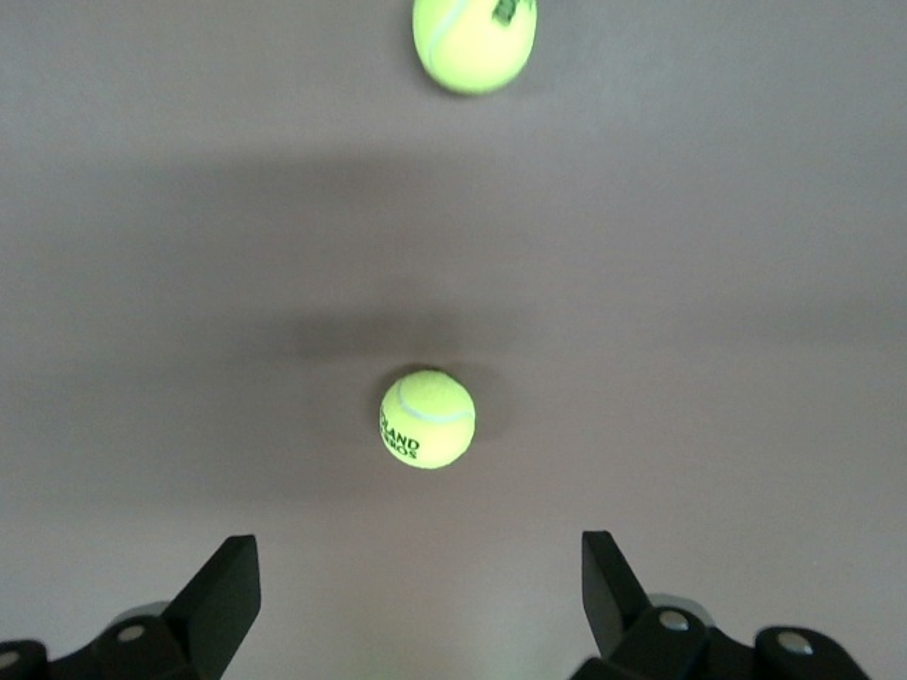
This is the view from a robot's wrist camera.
Operator: You're trying to reach the tennis ball @ <474, 43>. Move left or right?
A. left B. right
Robot: B
Operator: Give the along-axis distance from the fingertip plane to the tennis ball @ <474, 43>.
A. 6.9cm B. 13.8cm C. 27.7cm D. 3.4cm
Robot: B
Operator: In camera terms, does the TCP go up or down to point at the tennis ball @ <474, 43>?
A. up B. down
Robot: A
